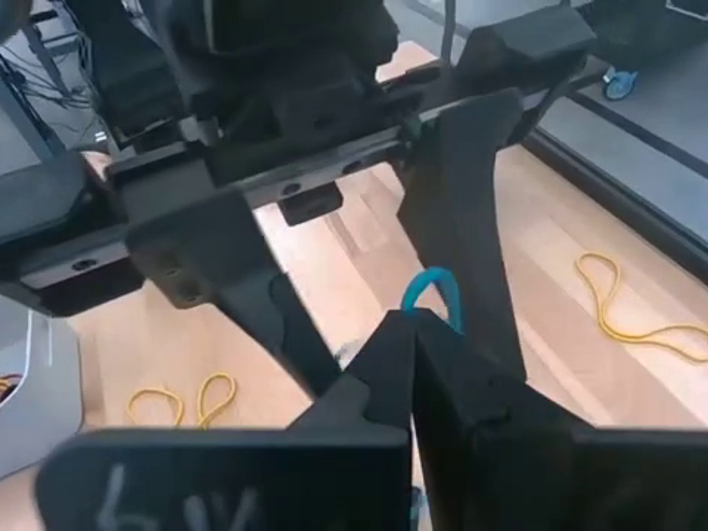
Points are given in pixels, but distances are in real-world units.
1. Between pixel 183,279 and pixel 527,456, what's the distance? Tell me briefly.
It's about 0.112 m.
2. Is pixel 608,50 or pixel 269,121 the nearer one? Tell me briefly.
That's pixel 269,121.
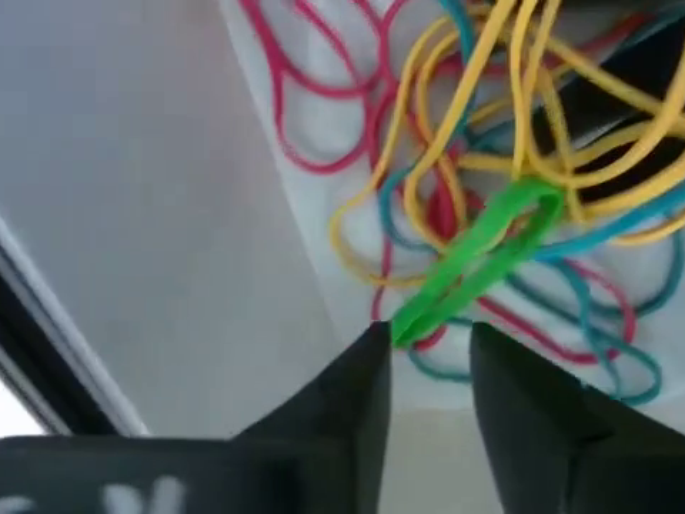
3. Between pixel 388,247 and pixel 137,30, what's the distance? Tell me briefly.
It's about 0.089 m.
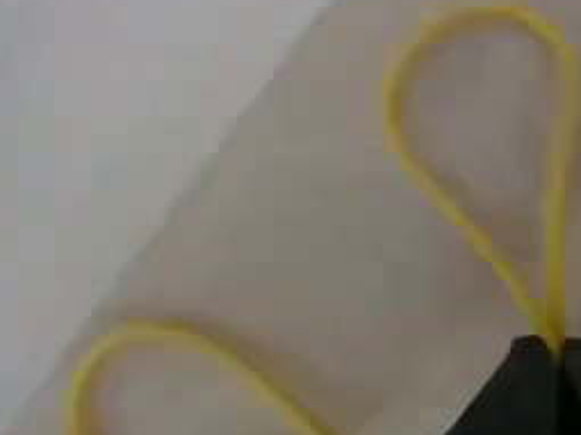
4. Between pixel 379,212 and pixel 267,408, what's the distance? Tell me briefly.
It's about 0.039 m.
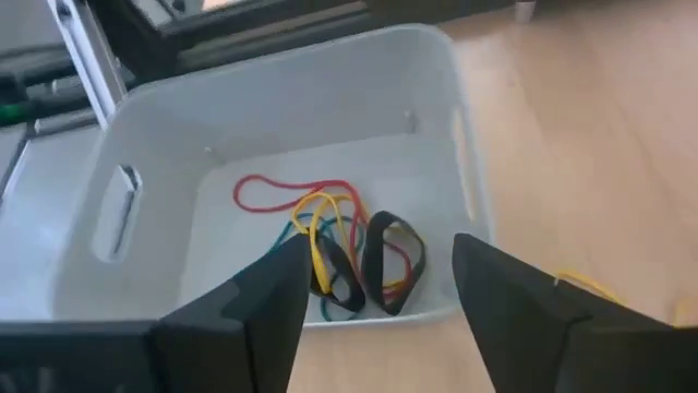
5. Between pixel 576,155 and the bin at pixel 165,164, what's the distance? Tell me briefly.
It's about 0.255 m.
